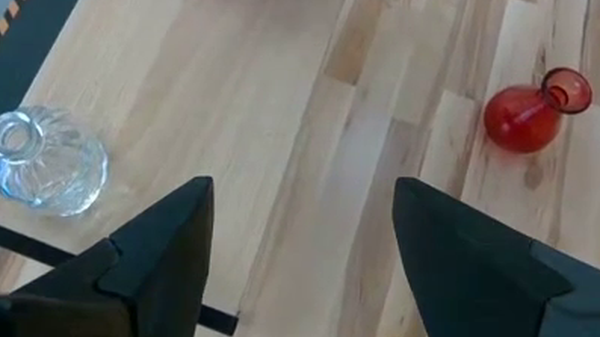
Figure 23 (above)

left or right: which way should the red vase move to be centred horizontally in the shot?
left
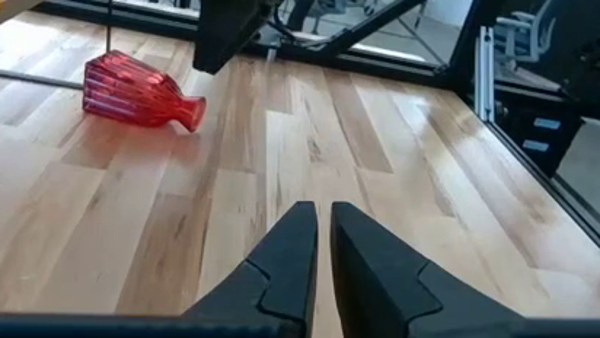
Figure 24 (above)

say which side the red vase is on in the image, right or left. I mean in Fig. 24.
left
